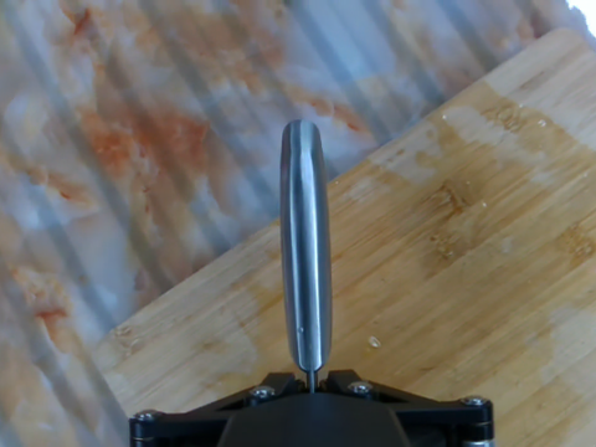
pixel [478, 133] depth estimate: 323 millimeters
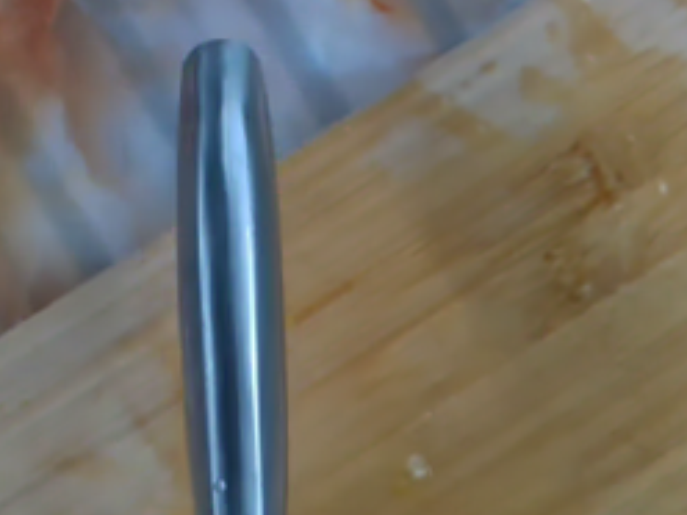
pixel [619, 222] depth estimate: 339 millimeters
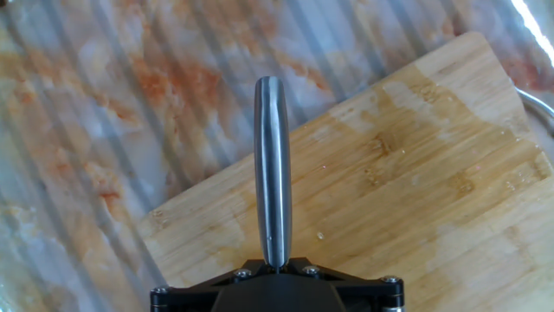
pixel [363, 87] depth estimate: 349 millimeters
